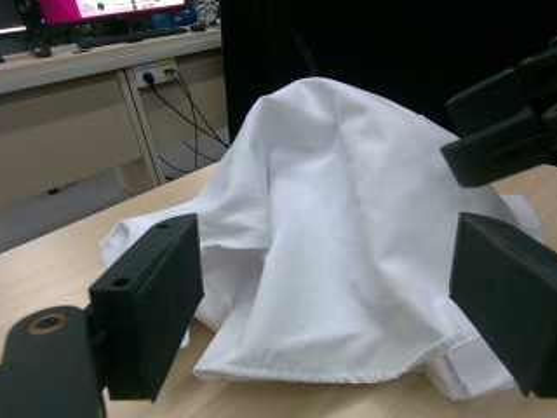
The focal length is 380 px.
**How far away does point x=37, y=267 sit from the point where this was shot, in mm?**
351 mm or so.

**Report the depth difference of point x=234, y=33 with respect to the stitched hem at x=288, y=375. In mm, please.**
Approximately 1141 mm.

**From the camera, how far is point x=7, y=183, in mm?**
Maybe 1325 mm.

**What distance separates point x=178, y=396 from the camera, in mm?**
Its depth is about 217 mm.

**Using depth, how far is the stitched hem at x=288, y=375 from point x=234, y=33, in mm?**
Best guess: 1348 mm.

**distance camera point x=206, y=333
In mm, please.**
It's roughly 255 mm from the lens.

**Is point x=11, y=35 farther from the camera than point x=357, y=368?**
yes

